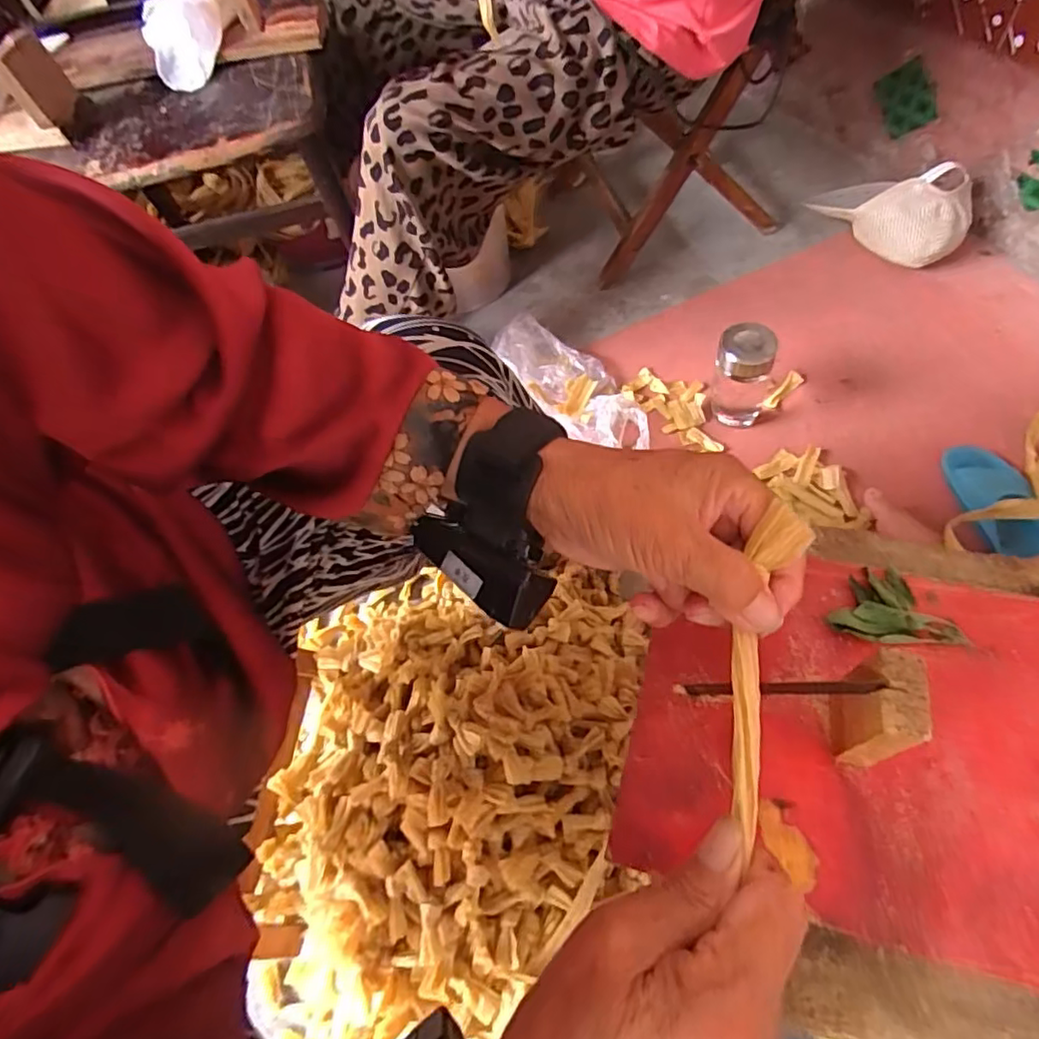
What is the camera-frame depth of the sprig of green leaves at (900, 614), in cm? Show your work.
Opposite edges: (826, 623), (956, 625)
Real size across the view ≈ 6.8 cm
Apparent size = √((956 − 826)² + (625 − 623)²) = 130 px
Focal length ≈ 620 px
Distance = focal length × real size / apparent size = 620 × 6.8 / 130 = 32.4 cm
